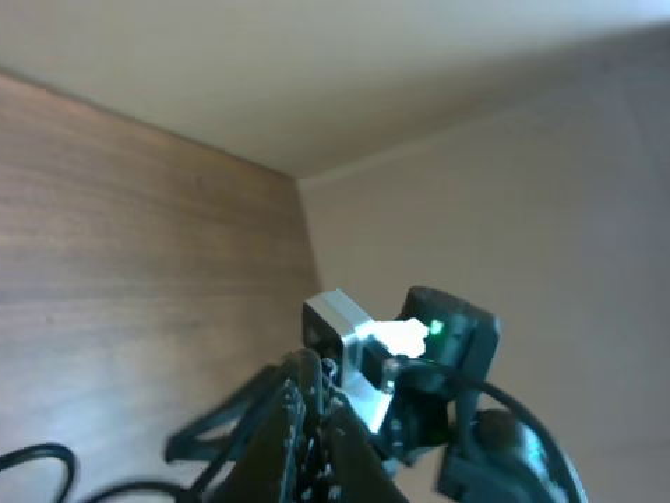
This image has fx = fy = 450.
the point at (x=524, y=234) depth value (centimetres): 86.2
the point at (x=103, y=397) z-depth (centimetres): 44.3
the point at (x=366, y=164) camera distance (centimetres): 97.5
